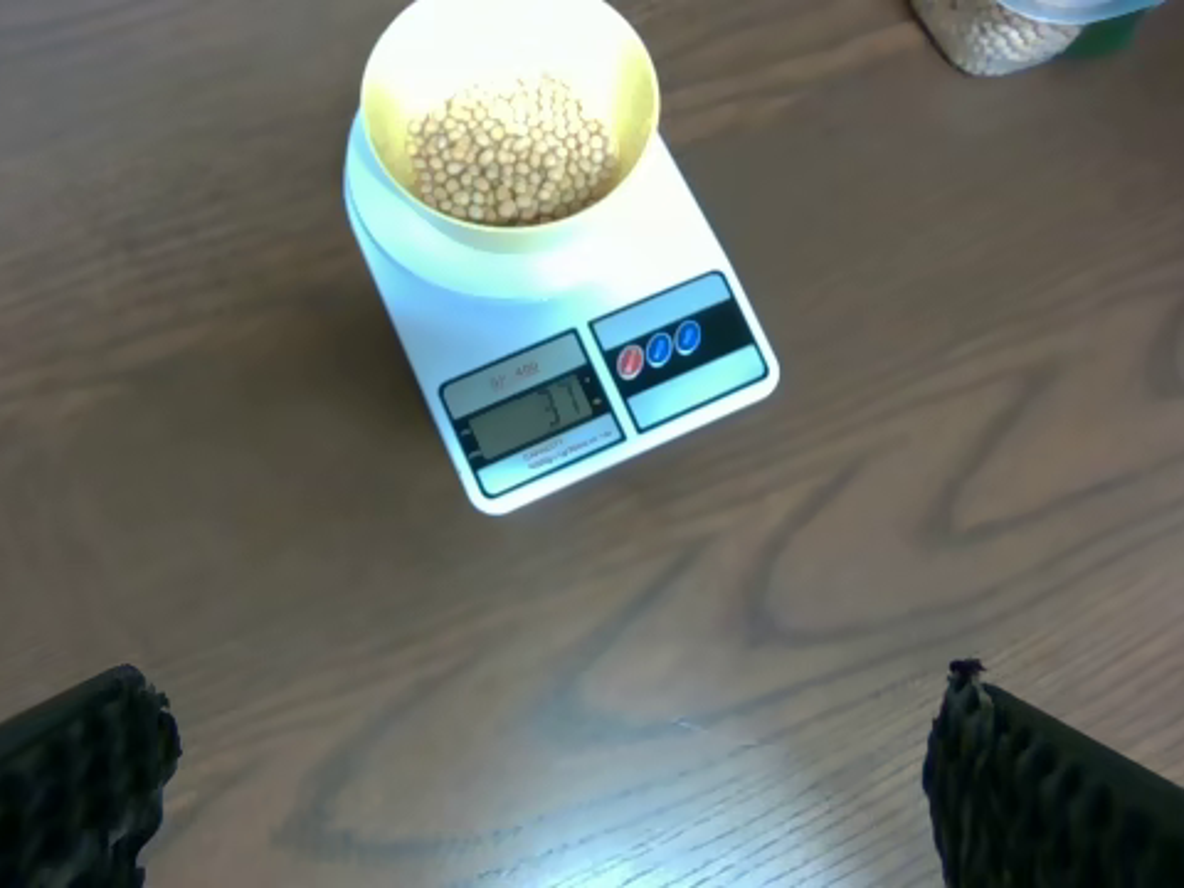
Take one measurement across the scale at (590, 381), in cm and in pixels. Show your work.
Actual size ≈ 14.9 cm
Edge pixels: (398, 330), (694, 200)
Size in the image = √((694 - 398)² + (330 - 200)²) = 323 px
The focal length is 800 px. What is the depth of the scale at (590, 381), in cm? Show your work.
Depth = focal length × actual size / size in the image = 800 × 14.9 / 323 = 36.9 cm
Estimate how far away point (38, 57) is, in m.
0.41
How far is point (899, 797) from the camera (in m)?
0.33
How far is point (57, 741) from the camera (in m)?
0.08
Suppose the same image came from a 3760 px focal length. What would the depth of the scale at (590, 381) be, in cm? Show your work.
Depth = focal length × actual size / size in the image = 3760 × 14.9 / 323 = 173.4 cm
